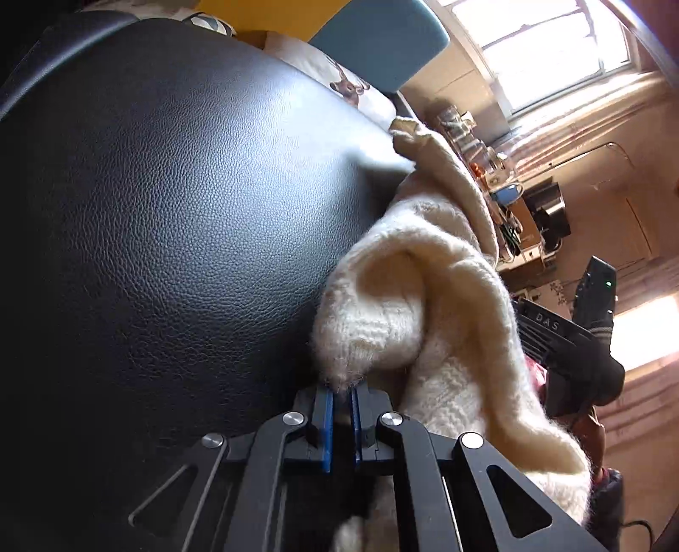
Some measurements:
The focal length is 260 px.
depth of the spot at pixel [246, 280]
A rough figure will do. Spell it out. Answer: Five inches.
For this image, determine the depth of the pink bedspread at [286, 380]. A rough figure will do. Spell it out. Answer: Not found.
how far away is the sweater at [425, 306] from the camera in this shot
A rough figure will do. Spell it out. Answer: Five inches.
